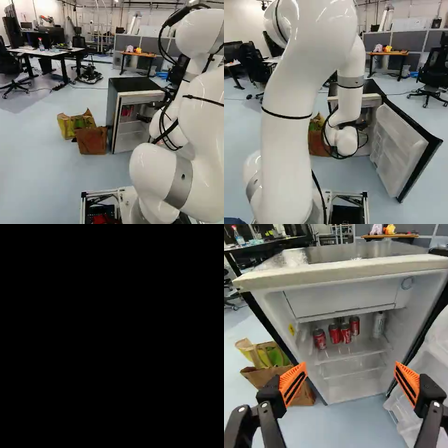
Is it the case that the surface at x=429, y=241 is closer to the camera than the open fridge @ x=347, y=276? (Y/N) N
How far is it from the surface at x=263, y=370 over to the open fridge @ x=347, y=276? roughly 67.6 centimetres
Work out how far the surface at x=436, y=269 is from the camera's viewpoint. roughly 21.8 centimetres
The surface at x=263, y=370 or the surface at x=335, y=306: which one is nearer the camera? the surface at x=335, y=306
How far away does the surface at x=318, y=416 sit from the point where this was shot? roughly 69.6 centimetres
